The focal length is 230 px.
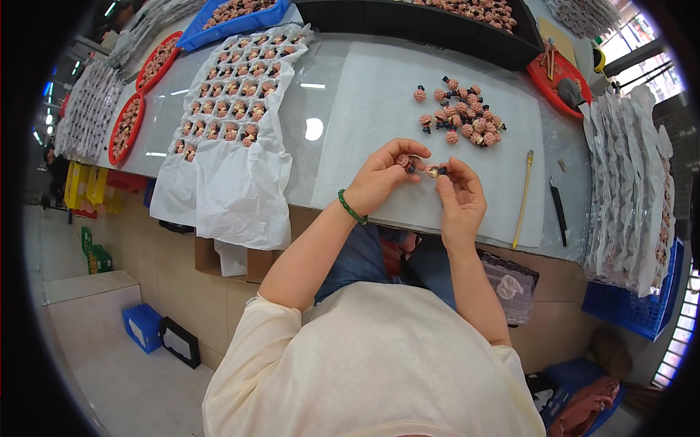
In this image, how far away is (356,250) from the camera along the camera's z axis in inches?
19.99

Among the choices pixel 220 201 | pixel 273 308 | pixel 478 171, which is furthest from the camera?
pixel 478 171

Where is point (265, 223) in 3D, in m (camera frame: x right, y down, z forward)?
(-0.155, 0.009, 0.323)

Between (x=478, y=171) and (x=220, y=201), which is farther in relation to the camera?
(x=478, y=171)

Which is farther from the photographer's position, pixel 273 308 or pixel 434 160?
pixel 434 160

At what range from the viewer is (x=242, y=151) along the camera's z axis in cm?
31.7

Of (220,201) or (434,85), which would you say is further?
(434,85)

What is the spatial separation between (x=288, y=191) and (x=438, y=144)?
25.0 cm

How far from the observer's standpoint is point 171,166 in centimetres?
32.1

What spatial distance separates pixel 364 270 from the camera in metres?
0.495

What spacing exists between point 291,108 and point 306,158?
10.4 cm

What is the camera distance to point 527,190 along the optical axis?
1.013ft

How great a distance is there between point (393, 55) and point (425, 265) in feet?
1.530

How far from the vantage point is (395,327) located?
0.772ft

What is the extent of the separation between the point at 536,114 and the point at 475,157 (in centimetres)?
19.9

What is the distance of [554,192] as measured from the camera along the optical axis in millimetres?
308

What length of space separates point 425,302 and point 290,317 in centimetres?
19.7

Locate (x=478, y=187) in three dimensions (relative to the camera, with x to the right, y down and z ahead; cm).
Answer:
(14.5, -3.9, 26.0)

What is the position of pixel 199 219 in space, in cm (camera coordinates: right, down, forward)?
(-24.7, 0.3, 26.6)

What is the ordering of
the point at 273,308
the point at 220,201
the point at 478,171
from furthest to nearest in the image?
the point at 478,171 > the point at 220,201 > the point at 273,308

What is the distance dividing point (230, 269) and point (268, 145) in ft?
2.809

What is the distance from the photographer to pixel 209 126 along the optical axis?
32.4 centimetres

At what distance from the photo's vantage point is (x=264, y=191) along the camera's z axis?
1.073 feet
